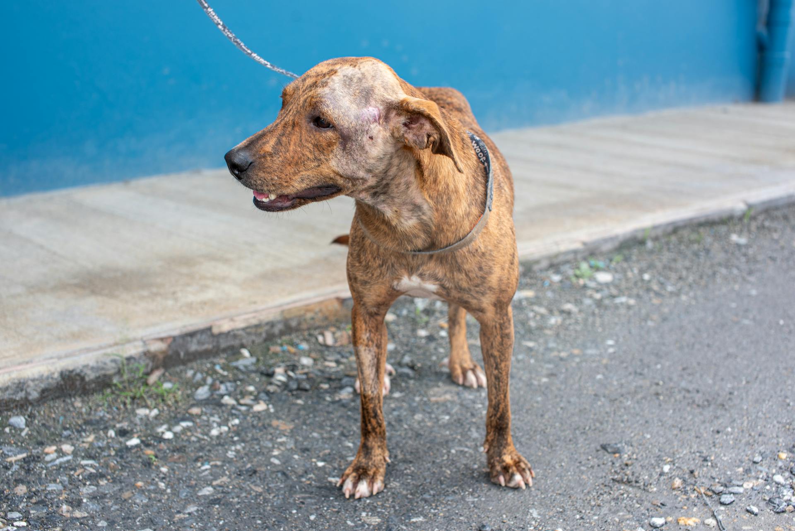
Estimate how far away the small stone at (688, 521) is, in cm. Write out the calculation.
Opposite edges: (677, 521), (700, 522)
Physical span ~ 8.0 cm
Span in the image = sqrt((700 - 677)**2 + (522 - 521)**2) = 23 px
Focal length ~ 760 px
Distance = focal length * physical span / span in the image = 760 * 8.0 / 23 = 264.3 cm
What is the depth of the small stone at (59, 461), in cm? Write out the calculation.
Opposite edges: (46, 465), (72, 457)
Physical span ~ 10.4 cm
Span in the image = sqrt((72 - 46)**2 + (465 - 457)**2) = 27 px
Distance = focal length * physical span / span in the image = 760 * 10.4 / 27 = 292.7 cm
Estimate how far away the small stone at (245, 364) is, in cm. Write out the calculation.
Opposite edges: (231, 365), (256, 357)
Physical span ~ 12.5 cm
Span in the image = sqrt((256 - 231)**2 + (365 - 357)**2) = 26 px
Distance = focal length * physical span / span in the image = 760 * 12.5 / 26 = 365.4 cm
